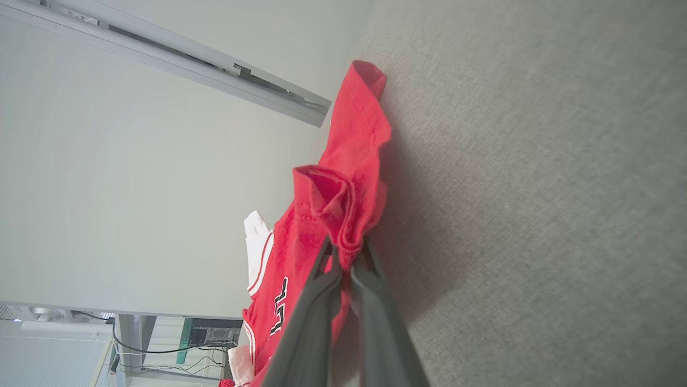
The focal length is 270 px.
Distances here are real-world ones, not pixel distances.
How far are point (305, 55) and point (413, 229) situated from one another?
1.773 feet

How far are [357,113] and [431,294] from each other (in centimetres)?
12.3

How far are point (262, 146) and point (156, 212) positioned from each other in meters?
0.368

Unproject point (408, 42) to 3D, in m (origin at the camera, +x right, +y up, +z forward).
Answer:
(0.051, 0.116, 0.201)

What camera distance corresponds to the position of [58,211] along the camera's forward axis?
2.219 feet

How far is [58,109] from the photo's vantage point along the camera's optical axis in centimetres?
54.5

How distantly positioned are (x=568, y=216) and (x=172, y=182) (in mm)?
804

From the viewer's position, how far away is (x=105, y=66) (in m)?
0.518

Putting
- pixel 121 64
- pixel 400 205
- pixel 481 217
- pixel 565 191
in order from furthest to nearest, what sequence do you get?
1. pixel 121 64
2. pixel 400 205
3. pixel 481 217
4. pixel 565 191

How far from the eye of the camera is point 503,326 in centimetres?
9.5

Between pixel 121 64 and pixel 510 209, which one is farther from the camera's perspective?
pixel 121 64

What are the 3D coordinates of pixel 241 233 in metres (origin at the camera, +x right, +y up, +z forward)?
(-0.319, -0.129, 0.830)

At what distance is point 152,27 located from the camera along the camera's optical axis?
495mm

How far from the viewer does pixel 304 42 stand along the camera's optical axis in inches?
21.77

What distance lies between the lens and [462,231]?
0.120 metres

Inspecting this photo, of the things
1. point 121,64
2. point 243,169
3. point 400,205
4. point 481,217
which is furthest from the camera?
point 243,169

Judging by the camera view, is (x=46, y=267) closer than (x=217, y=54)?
No

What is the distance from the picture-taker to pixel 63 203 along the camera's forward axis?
0.668 m

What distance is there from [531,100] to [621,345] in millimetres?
88

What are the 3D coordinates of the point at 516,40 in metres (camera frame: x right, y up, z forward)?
(0.079, 0.069, 0.116)

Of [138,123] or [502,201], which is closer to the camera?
[502,201]

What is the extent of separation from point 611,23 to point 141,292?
1.208 metres

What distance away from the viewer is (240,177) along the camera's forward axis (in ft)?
2.359
